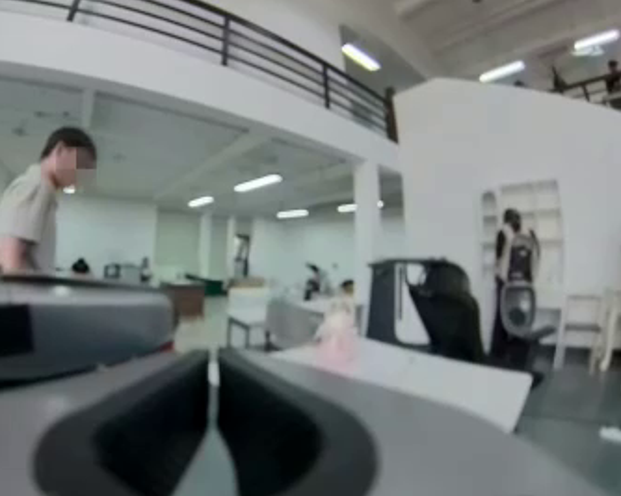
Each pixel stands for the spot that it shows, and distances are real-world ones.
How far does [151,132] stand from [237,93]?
1377 millimetres

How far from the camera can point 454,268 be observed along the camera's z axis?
4.421 ft

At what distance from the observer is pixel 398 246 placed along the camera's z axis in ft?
20.71

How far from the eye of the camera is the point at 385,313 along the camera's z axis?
117.53 inches

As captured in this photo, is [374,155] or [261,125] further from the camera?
[374,155]

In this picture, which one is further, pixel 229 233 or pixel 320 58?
pixel 229 233

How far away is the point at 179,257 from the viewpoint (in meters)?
6.56

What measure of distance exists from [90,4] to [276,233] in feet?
21.71

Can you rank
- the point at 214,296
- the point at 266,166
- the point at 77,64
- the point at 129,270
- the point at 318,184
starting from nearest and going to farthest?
the point at 77,64 < the point at 129,270 < the point at 266,166 < the point at 318,184 < the point at 214,296

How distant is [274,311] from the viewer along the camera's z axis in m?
1.99

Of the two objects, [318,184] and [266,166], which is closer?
[266,166]

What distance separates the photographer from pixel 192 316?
14.992 ft

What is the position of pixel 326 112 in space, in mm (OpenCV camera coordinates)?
(247, -1550, 3110)

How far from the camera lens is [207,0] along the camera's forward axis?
2318mm

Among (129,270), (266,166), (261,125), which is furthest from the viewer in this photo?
(266,166)

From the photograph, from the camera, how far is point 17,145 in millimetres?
2524

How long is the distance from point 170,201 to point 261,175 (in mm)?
2681

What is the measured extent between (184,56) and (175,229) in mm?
5264

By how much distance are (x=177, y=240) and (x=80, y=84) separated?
5426 millimetres

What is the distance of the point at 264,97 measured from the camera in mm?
2501

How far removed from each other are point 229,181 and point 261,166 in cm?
106.3

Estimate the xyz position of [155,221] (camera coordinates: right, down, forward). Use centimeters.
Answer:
(-373.9, -59.5, 607.3)

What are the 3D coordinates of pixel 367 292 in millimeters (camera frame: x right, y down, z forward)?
(694, 540, 3565)
